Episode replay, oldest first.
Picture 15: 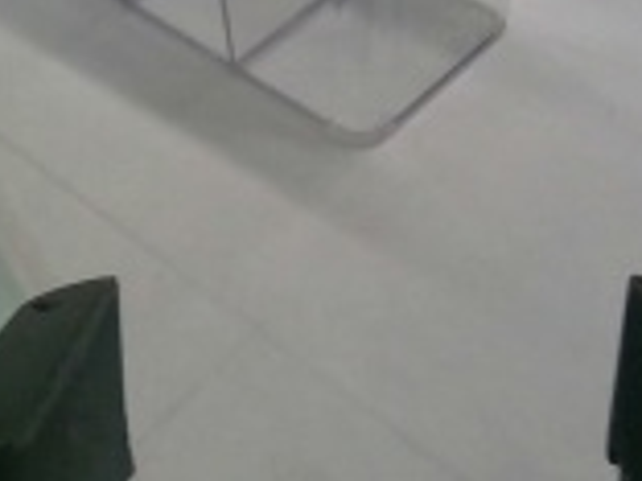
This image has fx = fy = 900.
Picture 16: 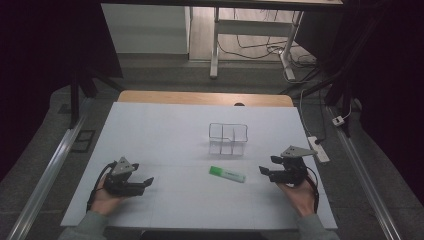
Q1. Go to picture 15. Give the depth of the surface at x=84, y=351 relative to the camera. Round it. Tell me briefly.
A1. About 8 centimeters.

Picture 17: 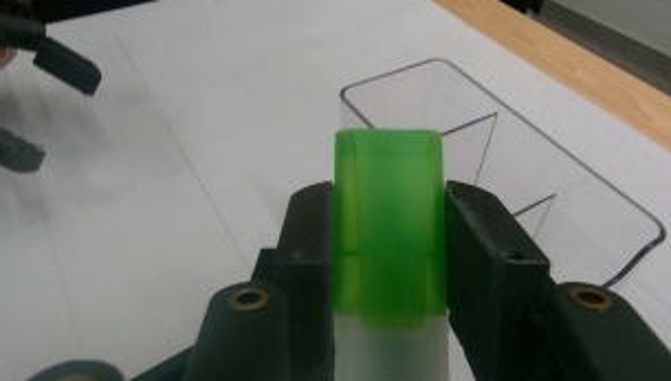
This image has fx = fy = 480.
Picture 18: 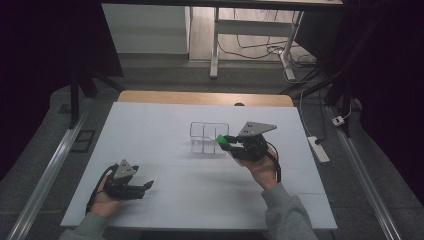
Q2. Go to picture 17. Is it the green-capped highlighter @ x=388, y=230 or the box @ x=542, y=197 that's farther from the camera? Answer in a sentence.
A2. The farther one is the box.

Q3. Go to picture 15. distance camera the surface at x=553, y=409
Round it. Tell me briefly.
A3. Somewhere near 17 centimeters.

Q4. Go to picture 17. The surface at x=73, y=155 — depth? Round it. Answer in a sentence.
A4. That's 33 centimeters.

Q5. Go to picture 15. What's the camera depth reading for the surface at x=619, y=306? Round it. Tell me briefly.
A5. About 18 centimeters from the camera.

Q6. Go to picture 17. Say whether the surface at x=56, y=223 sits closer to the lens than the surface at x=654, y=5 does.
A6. Yes

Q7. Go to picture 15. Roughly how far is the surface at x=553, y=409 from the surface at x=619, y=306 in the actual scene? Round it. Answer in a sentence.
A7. They're about 3 centimeters apart.

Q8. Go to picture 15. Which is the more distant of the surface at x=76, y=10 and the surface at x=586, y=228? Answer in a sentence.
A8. The surface at x=76, y=10 is the farther one.

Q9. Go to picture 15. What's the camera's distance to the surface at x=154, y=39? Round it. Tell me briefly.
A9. Approximately 24 centimeters.

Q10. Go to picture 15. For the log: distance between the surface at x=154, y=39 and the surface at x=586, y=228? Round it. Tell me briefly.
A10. Approximately 12 centimeters.

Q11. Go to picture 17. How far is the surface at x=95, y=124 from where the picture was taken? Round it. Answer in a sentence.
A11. It's about 35 centimeters away.

